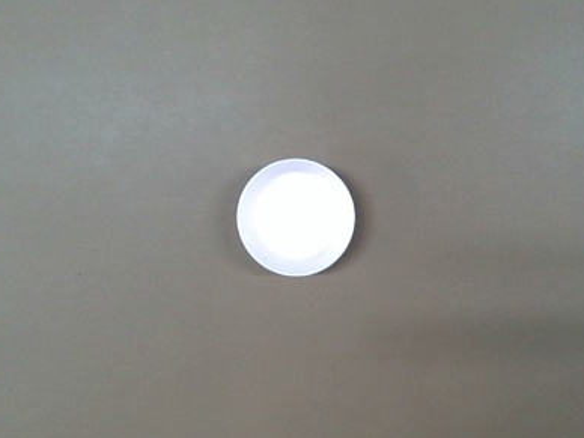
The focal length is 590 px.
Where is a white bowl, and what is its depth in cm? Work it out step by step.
Pixel: (295, 206)
Edges: (295, 158), (295, 276)
Size in pixels = 276 − 158 = 118 px
Physical size ≈ 12.2 cm
Depth = focal length × physical size ÷ size in pixels = 590 × 12.2 ÷ 118 = 61.0 cm
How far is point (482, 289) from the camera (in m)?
0.645
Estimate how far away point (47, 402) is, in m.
0.672
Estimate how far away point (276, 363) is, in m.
0.661
